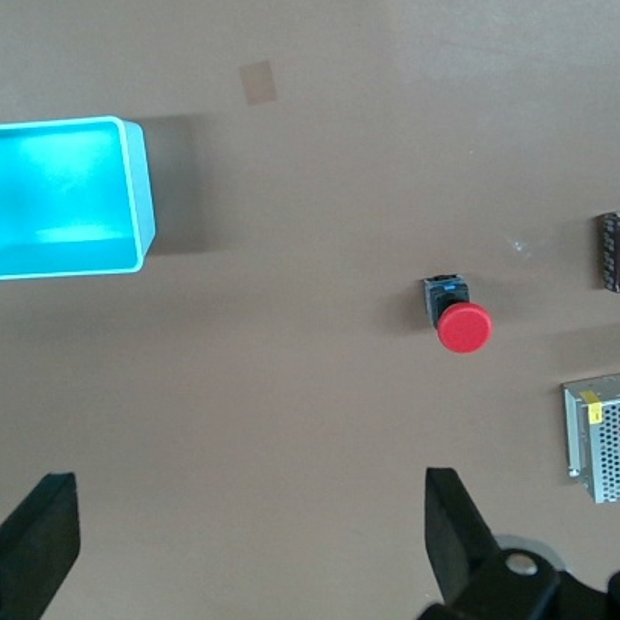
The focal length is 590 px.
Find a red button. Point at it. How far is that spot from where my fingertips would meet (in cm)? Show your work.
Where the fingertips would meet: at (255, 484), depth ~ 16.4 cm
Red button: at (464, 330), depth ~ 42.2 cm
Forward = object depth - fingertip depth = 42.2 - 16.4 = 25.8 cm
Right of the fingertips ~ 13.4 cm
Down from the fingertips ~ -1.3 cm
Total distance = sqrt(forward**2 + right**2 + down**2) = sqrt(25.8**2 + 13.4**2 + (-1.3)**2) = 29.1 cm
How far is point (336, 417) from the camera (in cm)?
52.5
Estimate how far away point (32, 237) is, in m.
0.485
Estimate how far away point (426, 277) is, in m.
0.487
